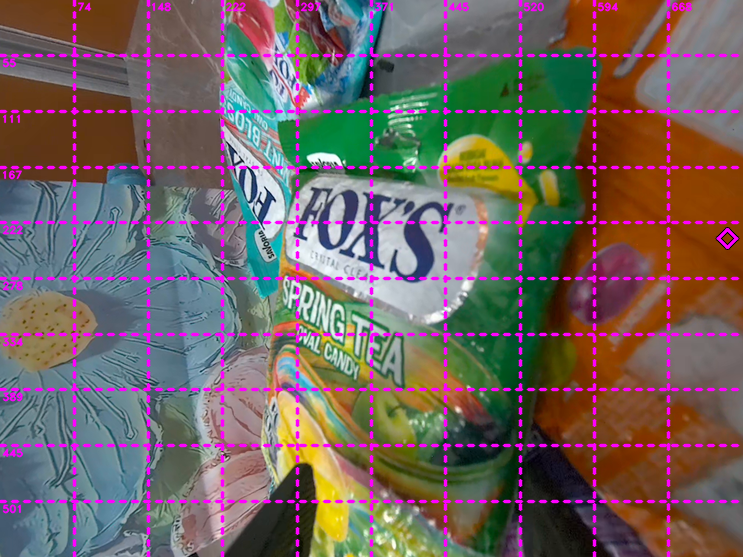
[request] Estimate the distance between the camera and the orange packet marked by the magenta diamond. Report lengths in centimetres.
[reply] Around 6cm
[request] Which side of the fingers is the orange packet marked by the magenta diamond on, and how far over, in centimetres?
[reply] 5cm to the right
